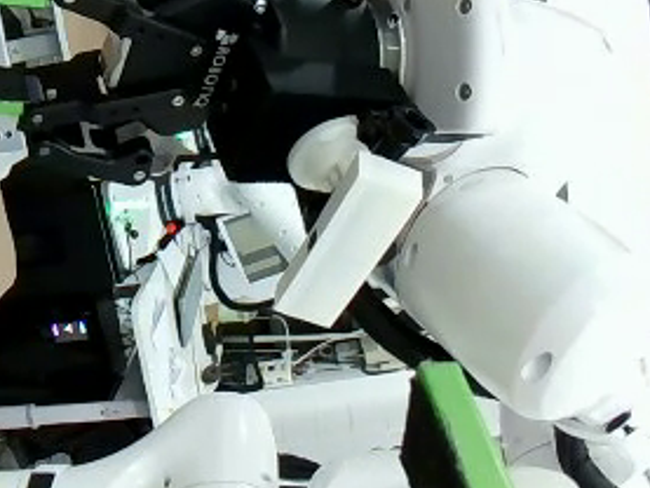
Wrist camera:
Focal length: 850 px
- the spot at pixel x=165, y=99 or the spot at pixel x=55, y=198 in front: spot at pixel x=165, y=99
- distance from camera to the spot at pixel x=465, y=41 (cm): 30
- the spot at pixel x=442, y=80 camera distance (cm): 31
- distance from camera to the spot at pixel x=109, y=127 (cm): 34
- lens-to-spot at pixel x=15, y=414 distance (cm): 198
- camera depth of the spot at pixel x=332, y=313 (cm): 31
